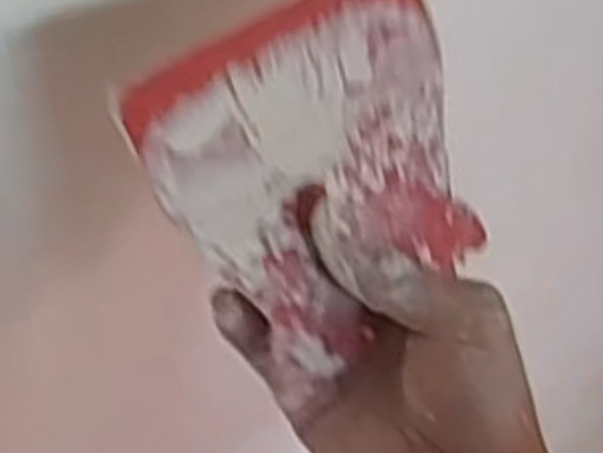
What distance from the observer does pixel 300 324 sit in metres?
0.353

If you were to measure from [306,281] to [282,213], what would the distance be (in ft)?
0.073

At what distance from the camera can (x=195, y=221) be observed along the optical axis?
0.329 metres

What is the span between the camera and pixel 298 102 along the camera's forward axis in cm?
35.5

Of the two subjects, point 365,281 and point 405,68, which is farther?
point 405,68

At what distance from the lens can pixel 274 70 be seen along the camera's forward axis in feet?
1.148

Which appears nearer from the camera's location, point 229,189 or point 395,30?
point 229,189

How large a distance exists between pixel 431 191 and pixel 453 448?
0.087 meters

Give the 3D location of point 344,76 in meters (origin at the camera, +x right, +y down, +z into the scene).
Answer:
(0.013, -0.047, 0.368)

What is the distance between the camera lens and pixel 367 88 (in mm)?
375

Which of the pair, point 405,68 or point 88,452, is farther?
point 88,452

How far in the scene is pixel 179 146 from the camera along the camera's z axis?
0.327 metres

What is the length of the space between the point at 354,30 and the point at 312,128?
0.036 meters

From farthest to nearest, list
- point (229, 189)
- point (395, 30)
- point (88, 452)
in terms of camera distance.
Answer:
point (88, 452), point (395, 30), point (229, 189)

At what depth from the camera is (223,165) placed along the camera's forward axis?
0.337 metres

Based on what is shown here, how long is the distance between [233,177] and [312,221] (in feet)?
0.090

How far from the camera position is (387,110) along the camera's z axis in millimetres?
379

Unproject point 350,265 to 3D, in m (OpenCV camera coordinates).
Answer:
(0.015, 0.012, 0.350)

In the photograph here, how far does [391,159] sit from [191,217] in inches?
3.22

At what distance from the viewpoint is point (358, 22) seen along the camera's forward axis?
1.217ft

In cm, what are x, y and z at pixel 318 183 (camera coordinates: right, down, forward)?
(0.5, -1.3, 35.8)

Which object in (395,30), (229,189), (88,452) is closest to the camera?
(229,189)

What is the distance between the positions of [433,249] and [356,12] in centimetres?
8.3
